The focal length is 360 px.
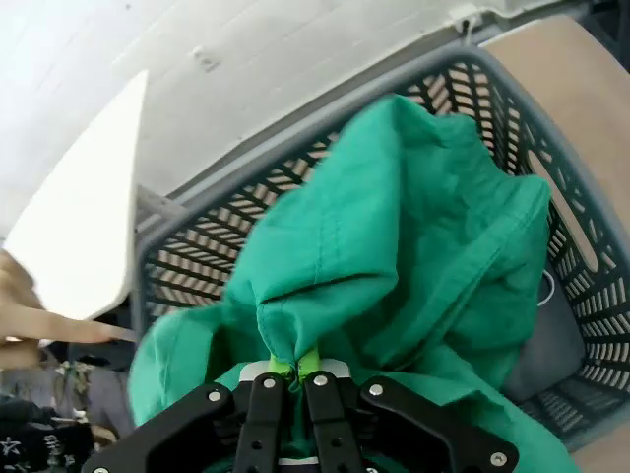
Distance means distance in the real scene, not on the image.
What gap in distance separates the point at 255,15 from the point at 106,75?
638 mm

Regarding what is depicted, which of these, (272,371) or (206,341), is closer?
(272,371)

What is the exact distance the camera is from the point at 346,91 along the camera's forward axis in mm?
1578

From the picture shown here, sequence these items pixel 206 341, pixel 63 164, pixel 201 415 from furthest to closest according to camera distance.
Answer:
1. pixel 63 164
2. pixel 206 341
3. pixel 201 415

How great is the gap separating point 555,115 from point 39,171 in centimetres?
204.9

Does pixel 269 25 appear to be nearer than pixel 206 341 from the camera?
No

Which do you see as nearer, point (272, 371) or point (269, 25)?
point (272, 371)

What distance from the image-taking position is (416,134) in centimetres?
17.4

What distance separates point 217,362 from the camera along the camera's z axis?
0.152 meters

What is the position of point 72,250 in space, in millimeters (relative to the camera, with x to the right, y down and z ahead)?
(-517, 26, 645)

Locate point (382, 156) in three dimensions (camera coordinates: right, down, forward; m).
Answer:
(0.030, -0.036, 0.150)

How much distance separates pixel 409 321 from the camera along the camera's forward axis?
6.42 inches

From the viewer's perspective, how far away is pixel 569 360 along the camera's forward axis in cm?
20.2

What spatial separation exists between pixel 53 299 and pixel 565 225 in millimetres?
877

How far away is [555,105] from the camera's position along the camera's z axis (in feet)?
0.858

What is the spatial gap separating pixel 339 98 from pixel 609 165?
1510 mm

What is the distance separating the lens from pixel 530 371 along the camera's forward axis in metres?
0.216

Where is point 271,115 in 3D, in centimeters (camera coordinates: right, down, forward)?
(-20.2, -58.4, 162.8)

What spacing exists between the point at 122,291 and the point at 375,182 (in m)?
0.494

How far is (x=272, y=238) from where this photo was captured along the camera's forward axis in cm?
14.5

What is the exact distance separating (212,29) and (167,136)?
1.983ft

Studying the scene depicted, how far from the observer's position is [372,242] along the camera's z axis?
13.5cm

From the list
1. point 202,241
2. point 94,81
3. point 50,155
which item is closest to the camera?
point 202,241
